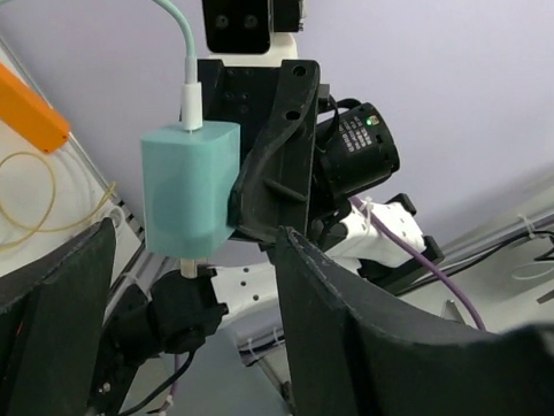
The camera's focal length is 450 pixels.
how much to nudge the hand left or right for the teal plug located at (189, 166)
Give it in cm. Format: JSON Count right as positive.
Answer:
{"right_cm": -0.2}
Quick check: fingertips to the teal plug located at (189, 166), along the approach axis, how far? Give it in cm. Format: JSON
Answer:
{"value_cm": 1.7}
